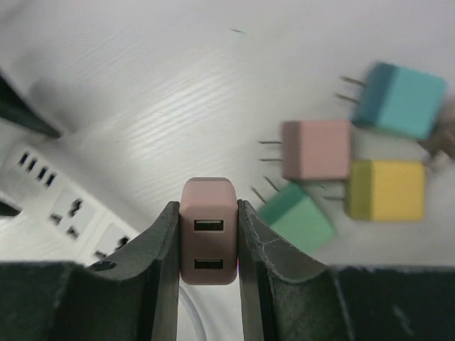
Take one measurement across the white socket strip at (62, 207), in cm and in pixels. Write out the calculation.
True size ≈ 5.4 cm
Edge pixels: (46, 227), (90, 176)
Size in pixels = √((90 - 46)² + (227 - 176)²) = 67 px
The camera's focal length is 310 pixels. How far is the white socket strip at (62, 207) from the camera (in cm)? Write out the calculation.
Distance from the camera = focal length · true size / size in pixels = 310 · 5.4 / 67 = 25.0 cm
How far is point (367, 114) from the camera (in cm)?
20.1
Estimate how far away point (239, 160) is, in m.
0.246
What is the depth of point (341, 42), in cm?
22.7
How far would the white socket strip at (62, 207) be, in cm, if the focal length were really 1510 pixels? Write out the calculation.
Distance from the camera = focal length · true size / size in pixels = 1510 · 5.4 / 67 = 121.7 cm
